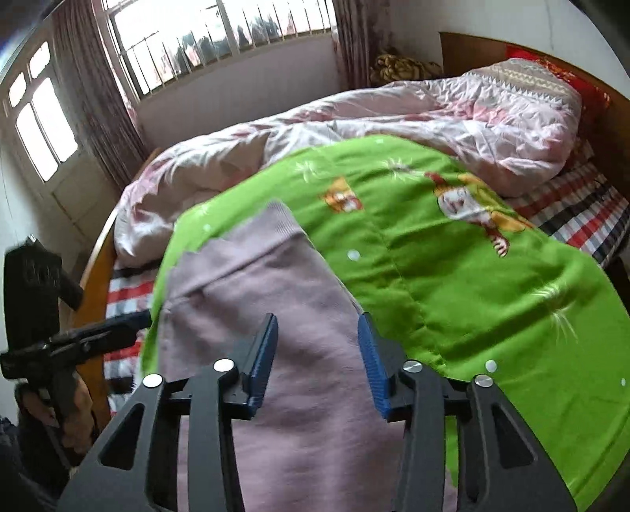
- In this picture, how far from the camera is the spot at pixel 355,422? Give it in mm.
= 113
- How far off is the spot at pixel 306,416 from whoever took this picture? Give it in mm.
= 125
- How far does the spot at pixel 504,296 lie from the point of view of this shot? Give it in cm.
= 15.5
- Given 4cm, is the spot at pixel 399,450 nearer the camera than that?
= No.
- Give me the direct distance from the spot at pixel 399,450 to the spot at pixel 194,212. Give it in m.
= 0.449
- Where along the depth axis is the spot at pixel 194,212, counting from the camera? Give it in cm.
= 39.9
